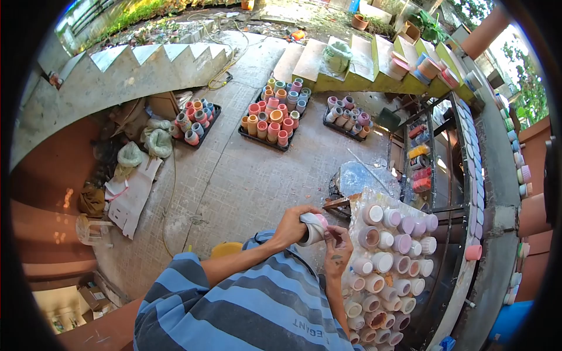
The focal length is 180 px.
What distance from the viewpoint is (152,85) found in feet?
3.123

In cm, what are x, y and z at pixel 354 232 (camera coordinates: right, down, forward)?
(33.7, 23.7, 78.3)

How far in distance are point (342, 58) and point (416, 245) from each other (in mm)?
1563

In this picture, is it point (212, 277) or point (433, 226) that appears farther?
point (433, 226)

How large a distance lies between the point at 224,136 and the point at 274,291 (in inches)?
61.63

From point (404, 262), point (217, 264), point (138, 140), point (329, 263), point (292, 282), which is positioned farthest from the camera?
point (138, 140)

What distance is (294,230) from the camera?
40.9cm

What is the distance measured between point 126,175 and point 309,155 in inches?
72.35

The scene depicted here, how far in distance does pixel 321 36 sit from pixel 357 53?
1.472 meters

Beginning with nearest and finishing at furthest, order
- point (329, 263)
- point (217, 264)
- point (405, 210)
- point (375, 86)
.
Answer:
point (217, 264) → point (329, 263) → point (405, 210) → point (375, 86)

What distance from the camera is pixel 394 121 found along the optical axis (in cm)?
172.1

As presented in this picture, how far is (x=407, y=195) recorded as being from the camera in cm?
131.0

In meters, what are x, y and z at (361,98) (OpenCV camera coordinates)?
(0.948, -1.015, 1.865)

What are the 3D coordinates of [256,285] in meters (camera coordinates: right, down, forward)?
(-0.042, 0.160, 0.244)

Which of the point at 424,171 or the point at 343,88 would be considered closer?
the point at 424,171

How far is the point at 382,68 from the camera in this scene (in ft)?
3.644

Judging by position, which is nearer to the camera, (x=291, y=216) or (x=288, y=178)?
(x=291, y=216)

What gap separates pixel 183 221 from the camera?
1367 millimetres

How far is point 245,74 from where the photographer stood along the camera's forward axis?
5.822 feet

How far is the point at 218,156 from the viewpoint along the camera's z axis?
1526 mm

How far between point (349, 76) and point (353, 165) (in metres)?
0.827

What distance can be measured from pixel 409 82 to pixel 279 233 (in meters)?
1.623

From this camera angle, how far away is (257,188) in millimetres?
1521
